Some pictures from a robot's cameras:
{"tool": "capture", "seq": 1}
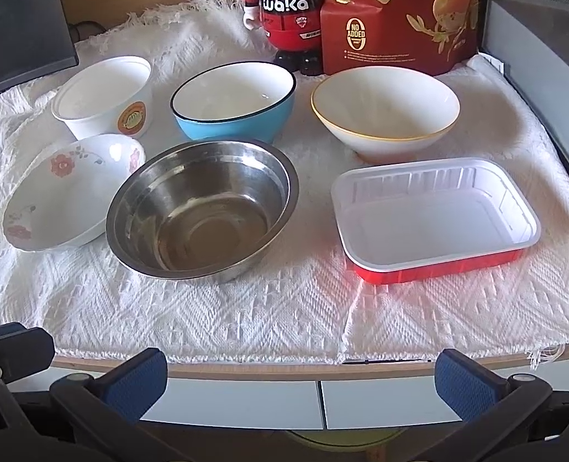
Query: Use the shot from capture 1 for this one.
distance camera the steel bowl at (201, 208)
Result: Looks like 403 mm.
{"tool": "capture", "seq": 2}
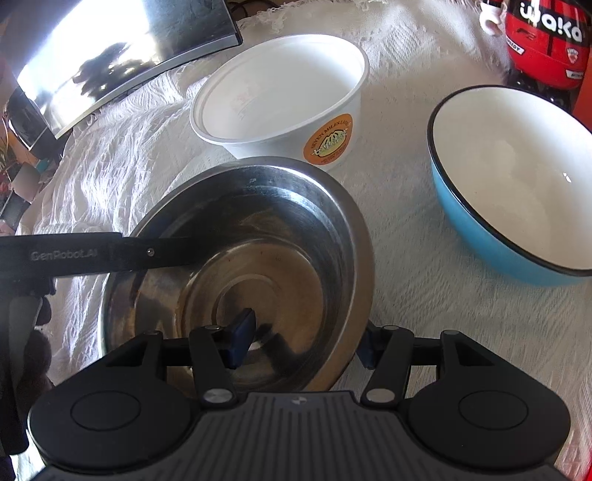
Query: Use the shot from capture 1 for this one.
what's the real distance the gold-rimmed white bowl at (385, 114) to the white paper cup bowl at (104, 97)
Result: Roughly 392 mm in a straight line.
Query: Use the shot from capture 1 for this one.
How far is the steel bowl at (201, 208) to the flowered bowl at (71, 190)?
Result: Approximately 193 mm.
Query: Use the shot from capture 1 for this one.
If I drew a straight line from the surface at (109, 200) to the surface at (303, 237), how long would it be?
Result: Approximately 230 mm.
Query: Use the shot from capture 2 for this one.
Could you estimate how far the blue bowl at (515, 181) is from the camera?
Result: About 167 mm.
